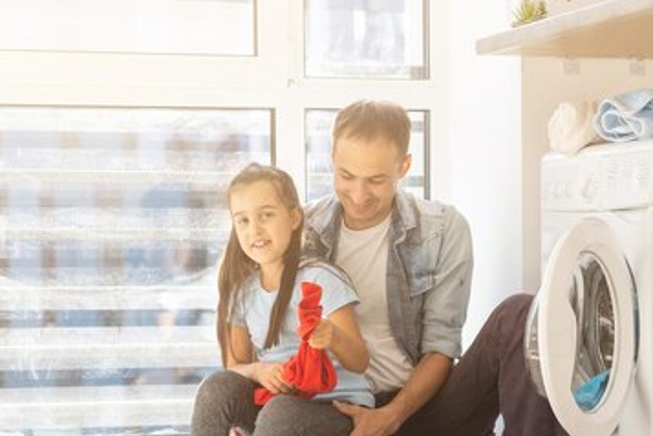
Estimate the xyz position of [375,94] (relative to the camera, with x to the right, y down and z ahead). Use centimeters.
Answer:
(12, -31, 392)

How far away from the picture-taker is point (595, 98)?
3.61 meters

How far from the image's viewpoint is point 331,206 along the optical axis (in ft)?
11.2

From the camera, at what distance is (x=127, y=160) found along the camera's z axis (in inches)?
149

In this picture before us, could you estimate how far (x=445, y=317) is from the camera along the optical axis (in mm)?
3325

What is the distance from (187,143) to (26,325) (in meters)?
0.58

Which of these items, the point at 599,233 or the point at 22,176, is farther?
the point at 22,176

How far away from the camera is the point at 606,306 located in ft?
9.85

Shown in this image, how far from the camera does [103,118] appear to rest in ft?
12.4

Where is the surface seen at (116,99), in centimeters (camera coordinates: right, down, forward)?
(-50, -28, 375)

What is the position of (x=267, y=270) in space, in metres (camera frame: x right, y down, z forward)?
(-0.12, 0.11, 3.21)

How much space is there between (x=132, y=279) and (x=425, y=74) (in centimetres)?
90

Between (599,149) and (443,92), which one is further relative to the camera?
(443,92)

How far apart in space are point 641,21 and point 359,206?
76 centimetres

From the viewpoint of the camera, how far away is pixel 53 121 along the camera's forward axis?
3738mm

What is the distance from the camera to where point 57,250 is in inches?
148

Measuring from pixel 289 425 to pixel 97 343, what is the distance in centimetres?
87

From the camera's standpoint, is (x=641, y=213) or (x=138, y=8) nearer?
(x=641, y=213)

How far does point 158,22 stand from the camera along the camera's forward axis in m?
3.81

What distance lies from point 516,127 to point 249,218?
74 cm

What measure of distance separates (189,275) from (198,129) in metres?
0.35
